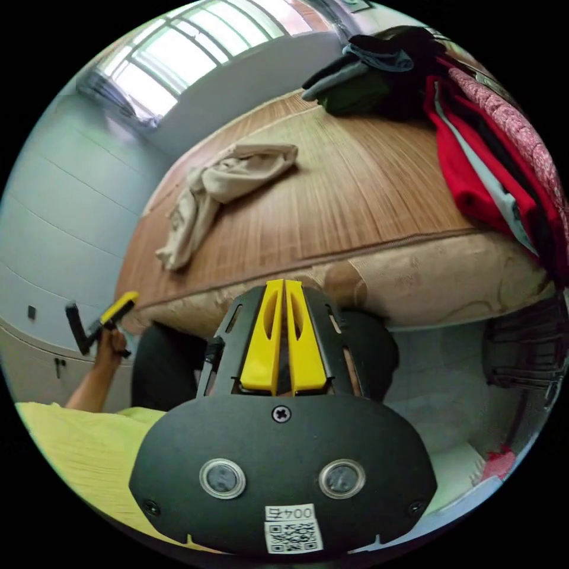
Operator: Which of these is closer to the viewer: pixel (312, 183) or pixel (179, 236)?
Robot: Pixel (312, 183)
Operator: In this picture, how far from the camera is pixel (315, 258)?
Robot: Around 25 centimeters
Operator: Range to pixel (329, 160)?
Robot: Around 31 centimeters
